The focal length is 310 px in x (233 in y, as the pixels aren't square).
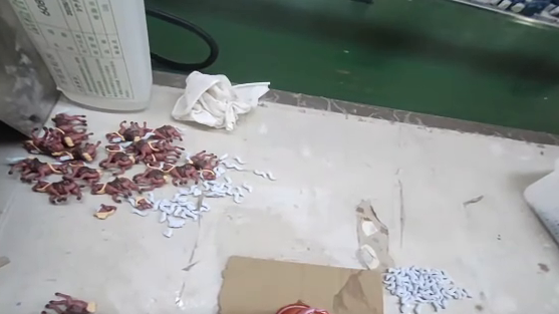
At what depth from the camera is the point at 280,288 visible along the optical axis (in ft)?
0.683

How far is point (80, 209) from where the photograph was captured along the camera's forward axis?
214 millimetres

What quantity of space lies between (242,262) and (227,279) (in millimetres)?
20

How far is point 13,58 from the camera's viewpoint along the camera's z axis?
0.220 metres

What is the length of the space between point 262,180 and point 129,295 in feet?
0.535

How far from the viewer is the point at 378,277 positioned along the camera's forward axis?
0.236m

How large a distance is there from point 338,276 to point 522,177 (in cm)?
29.7

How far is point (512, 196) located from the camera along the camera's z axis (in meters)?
0.363

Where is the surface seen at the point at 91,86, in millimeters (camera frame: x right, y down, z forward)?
(-146, -68, 263)

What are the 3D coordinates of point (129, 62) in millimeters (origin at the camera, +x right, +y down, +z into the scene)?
(-109, -85, 254)

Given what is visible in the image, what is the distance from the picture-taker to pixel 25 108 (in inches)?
9.33

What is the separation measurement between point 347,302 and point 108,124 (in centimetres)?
27.3

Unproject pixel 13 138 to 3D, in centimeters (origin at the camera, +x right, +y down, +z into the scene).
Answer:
(-20.6, -2.0, 24.3)

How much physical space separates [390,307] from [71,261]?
244 mm

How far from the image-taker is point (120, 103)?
283 millimetres

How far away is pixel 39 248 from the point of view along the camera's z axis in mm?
187

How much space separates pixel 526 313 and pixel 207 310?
28.0 centimetres

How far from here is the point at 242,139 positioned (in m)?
0.314
